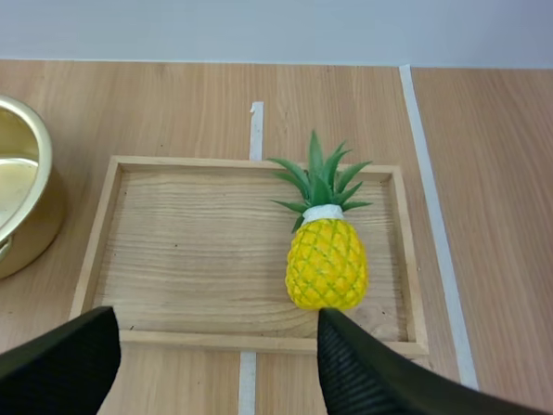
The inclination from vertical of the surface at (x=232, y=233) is 89 deg.
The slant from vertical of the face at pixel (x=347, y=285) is 60 deg.
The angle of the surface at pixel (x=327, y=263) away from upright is 80 deg.
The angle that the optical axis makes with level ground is 62 deg.
